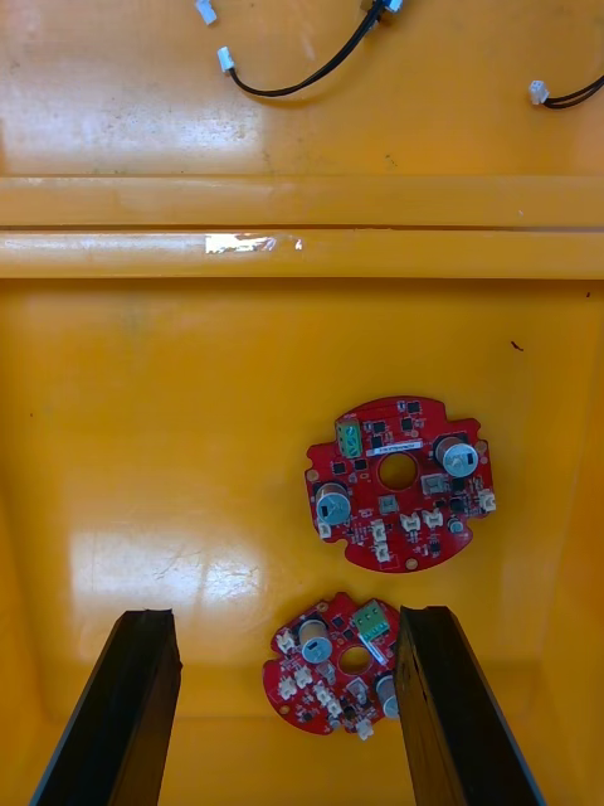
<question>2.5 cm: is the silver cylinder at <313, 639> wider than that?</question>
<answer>no</answer>
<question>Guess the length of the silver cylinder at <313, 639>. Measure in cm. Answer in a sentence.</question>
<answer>The object referred to as the silver cylinder at <313, 639> is roughly 2.2 cm long.</answer>
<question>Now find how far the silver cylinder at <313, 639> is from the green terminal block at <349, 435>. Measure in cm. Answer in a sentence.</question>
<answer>The actual distance between the green terminal block at <349, 435> and the silver cylinder at <313, 639> is close to 11.2 cm.</answer>
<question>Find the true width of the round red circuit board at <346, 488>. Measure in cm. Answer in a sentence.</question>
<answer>The round red circuit board at <346, 488> has a width of 9.2 cm.</answer>
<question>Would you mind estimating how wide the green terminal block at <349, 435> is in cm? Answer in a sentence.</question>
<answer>For the green terminal block at <349, 435>, the width is 1.1 cm.</answer>
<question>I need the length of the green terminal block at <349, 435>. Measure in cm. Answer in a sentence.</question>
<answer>Taking its longest dimension, the green terminal block at <349, 435> measures about 1.8 cm.</answer>
